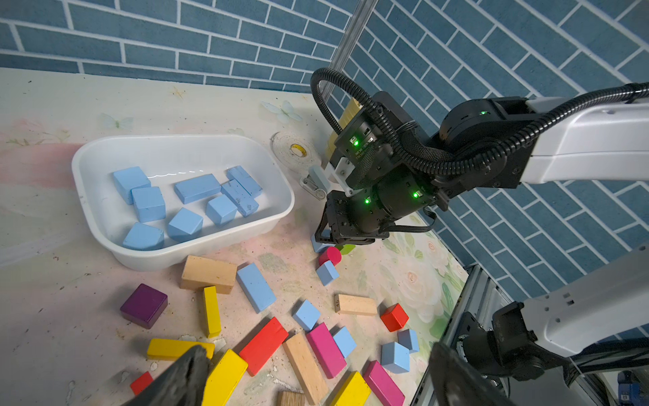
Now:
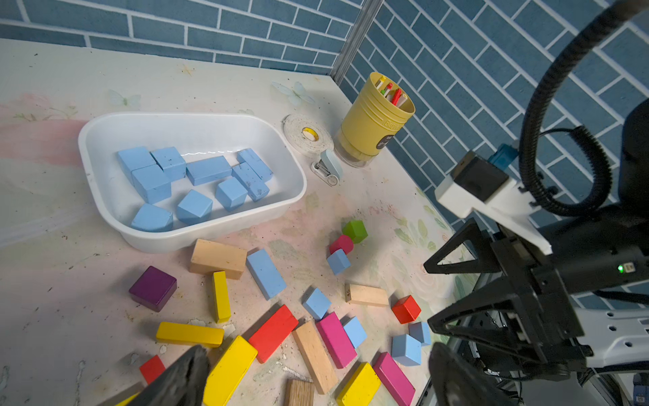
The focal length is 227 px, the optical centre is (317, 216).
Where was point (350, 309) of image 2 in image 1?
[339, 319]
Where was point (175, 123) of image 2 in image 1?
[166, 145]
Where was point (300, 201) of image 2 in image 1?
[289, 215]
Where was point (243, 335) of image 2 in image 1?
[234, 349]
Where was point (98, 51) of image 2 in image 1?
[90, 77]
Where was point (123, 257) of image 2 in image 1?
[114, 276]
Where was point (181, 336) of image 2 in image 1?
[172, 352]
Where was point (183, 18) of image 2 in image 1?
[174, 44]
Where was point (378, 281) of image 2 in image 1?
[367, 291]
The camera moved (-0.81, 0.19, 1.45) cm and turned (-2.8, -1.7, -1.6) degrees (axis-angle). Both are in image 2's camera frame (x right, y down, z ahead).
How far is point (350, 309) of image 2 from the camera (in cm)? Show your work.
Same point in image 1: (339, 319)
Lens distortion: small, but non-square pixels can throw off triangulation
Depth by eye ≈ 35.2 cm
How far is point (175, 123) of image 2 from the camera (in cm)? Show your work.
Same point in image 1: (166, 145)
Lens distortion: small
With the camera's turn undone = (166, 145) rotated by (2.8, 1.7, 1.6) degrees = (175, 130)
Parallax in y = 130 - 123 = 7 px, too small to triangulate
Depth by eye ≈ 29.9 cm
